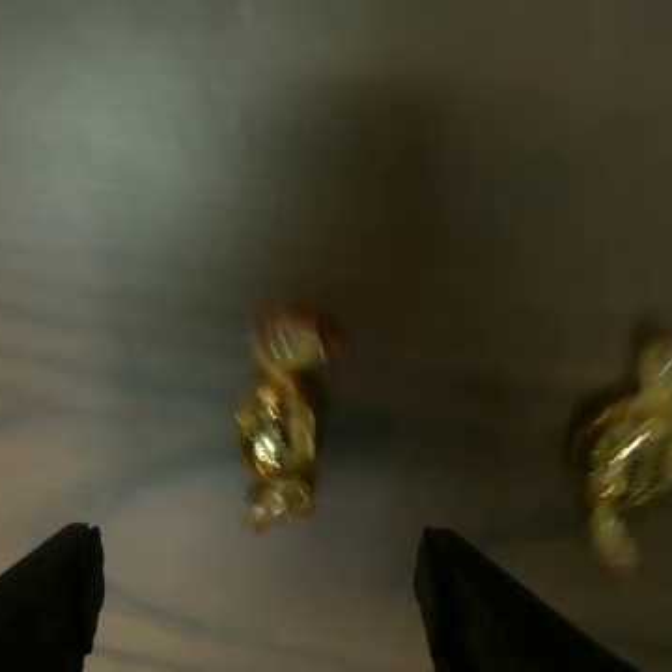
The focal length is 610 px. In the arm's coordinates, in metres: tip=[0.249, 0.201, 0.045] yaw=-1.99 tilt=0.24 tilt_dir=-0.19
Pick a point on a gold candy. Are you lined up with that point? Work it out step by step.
Gold candy: pixel (280, 420)
Spot straight below the gripper: (282, 417)
Offset right in the picture ~ 0.000 m
Offset up in the picture ~ -0.001 m
Picture right, in the arm's axes = (cos(yaw), sin(yaw)) = (cos(-1.99), sin(-1.99)) = (-0.407, -0.913)
Picture up, in the arm's axes = (-sin(yaw), cos(yaw)) = (0.913, -0.407)
Move = offset right * picture right + offset up * picture up = 0.000 * (-0.407, -0.913) + (-0.001) * (0.913, -0.407) = (-0.001, 0.000) m
Goal = tip + move = (0.249, 0.201) + (-0.001, 0.000) = (0.248, 0.201) m
Length of the move = sqrt((-0.001)**2 + 0.000**2) = 0.001 m
Lined up (within 0.02 m)? 0.001 < 0.02, so yes
